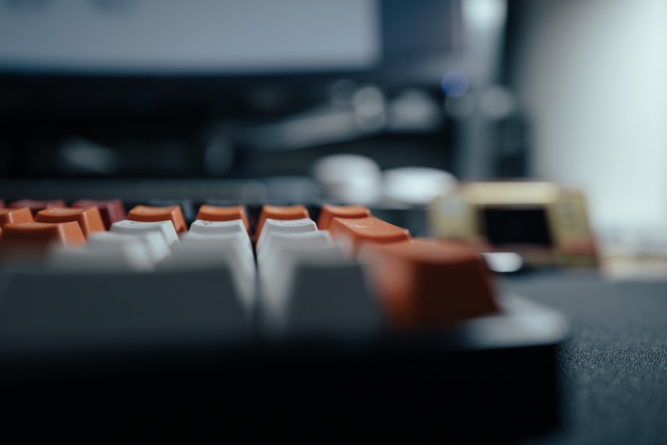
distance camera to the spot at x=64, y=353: 0.071 m
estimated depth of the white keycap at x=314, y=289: 0.079 m
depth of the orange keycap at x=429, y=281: 0.080 m
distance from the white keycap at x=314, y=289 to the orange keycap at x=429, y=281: 0.016 m
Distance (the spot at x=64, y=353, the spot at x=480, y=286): 0.057 m
